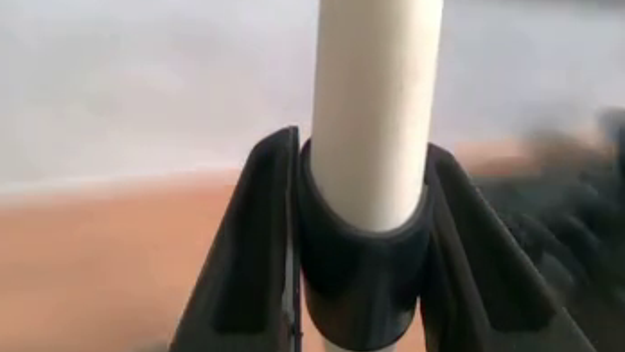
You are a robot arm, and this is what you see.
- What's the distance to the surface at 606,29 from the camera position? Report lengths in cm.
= 115.5
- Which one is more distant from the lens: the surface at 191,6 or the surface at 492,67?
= surface at 492,67
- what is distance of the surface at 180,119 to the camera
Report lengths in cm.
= 77.5
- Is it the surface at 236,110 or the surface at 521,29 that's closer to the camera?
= surface at 236,110
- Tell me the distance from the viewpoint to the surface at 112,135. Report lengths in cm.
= 73.2
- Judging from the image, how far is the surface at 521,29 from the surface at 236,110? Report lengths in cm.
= 55.6
